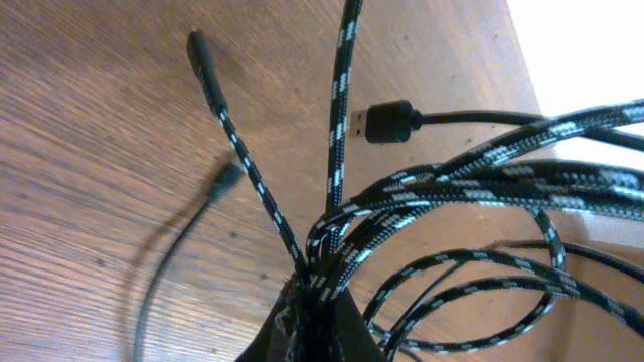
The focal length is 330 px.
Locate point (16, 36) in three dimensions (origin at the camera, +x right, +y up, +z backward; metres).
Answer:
(-0.109, 0.052, -0.115)

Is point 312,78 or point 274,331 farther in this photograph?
point 312,78

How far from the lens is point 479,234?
384 mm

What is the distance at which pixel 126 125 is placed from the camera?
139 millimetres

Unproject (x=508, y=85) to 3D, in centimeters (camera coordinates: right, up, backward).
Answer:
(23.6, 12.2, -41.3)

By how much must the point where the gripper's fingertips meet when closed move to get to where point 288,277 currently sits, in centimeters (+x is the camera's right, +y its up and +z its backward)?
(-2.0, -2.5, -10.7)

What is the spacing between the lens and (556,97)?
1.634ft

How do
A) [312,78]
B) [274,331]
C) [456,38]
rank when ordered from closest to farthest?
[274,331] < [312,78] < [456,38]

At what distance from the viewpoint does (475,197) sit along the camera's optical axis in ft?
0.211

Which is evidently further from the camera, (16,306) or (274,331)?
(16,306)

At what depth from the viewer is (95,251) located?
0.135 metres

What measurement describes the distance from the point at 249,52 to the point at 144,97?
0.060 m

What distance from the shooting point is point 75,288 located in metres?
0.131

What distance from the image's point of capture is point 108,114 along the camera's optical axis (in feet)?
0.442

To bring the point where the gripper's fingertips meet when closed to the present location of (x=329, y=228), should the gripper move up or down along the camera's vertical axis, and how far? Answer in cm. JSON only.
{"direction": "up", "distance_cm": 2.1}

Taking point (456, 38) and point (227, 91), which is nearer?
point (227, 91)

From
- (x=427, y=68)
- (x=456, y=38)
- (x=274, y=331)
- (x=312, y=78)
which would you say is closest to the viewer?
(x=274, y=331)

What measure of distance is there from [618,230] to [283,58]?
930mm

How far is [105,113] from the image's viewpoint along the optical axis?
134 mm

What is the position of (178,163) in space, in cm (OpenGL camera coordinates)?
(-6.8, 0.9, -15.5)

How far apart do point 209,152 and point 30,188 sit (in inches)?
2.76

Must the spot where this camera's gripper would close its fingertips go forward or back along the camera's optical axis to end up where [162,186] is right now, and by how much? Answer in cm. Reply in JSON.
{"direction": "forward", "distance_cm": 5.5}

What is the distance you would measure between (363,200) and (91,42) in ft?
0.426

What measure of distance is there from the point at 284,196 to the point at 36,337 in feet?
0.406

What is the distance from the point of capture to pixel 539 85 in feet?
1.612

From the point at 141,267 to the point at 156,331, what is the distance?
0.107 ft

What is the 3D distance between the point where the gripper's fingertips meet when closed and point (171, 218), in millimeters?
93
